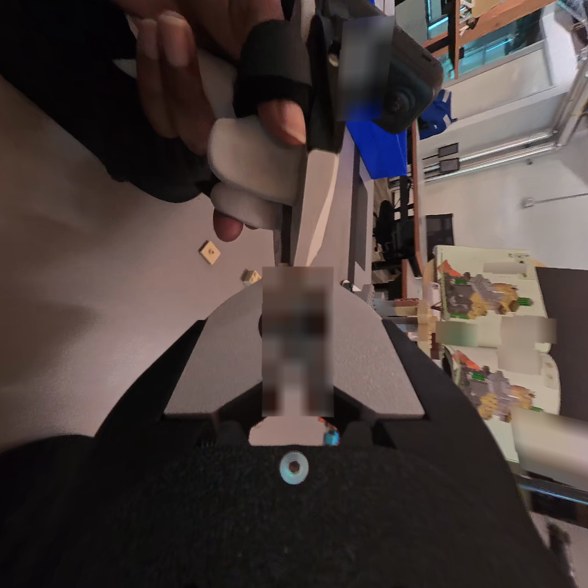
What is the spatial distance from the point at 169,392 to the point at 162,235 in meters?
0.160

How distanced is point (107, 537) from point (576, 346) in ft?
2.139

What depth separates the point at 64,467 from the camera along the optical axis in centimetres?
12.6

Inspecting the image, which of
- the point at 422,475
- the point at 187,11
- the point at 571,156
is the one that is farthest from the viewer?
the point at 571,156

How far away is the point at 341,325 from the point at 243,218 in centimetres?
9.8

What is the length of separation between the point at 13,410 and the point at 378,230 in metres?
2.547

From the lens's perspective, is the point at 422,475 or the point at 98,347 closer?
the point at 422,475

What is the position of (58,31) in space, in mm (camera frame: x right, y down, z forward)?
(-124, -138, 130)

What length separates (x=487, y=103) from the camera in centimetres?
422.3

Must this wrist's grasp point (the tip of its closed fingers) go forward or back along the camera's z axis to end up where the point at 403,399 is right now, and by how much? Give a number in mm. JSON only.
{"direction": "back", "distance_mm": 78}

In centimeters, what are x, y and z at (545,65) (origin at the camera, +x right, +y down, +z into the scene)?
(392.1, -356.3, 385.0)

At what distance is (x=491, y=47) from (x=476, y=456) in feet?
23.477

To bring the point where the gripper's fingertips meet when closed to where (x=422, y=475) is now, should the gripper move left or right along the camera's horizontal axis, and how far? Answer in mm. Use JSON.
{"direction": "right", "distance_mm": 25}

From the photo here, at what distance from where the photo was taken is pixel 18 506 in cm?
11.1

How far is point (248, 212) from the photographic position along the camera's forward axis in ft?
0.500

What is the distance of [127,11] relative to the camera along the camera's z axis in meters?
0.133

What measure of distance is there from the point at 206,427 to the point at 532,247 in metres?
5.332

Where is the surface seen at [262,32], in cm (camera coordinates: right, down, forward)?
(-1.2, -10.0, 9.4)

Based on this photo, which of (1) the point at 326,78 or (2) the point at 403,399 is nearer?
(2) the point at 403,399

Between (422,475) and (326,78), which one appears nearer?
(422,475)

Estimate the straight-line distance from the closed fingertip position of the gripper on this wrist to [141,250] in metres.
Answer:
0.119

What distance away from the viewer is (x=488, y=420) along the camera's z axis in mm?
400

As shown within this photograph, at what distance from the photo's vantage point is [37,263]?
0.133m

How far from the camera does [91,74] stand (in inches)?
5.57

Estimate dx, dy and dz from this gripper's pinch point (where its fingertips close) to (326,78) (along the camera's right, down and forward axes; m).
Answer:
(0.013, -0.082, -0.041)

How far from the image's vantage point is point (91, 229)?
0.154 meters

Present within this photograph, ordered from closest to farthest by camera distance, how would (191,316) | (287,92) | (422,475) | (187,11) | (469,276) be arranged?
(422,475), (287,92), (187,11), (191,316), (469,276)
